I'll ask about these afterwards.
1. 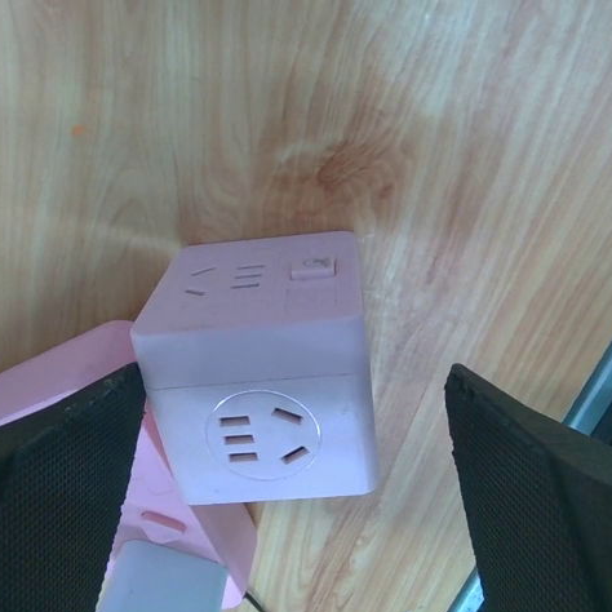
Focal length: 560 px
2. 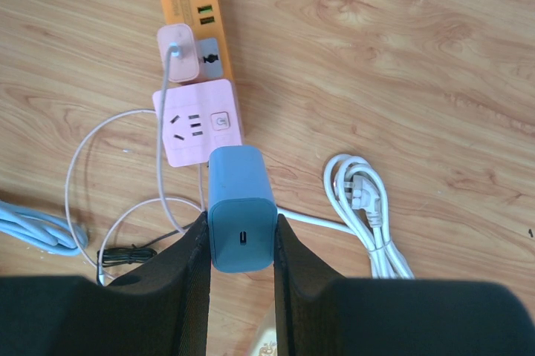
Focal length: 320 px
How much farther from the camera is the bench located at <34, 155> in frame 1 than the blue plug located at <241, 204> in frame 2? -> 5.2 centimetres
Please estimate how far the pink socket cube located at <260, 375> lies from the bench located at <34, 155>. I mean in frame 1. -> 10.6 centimetres
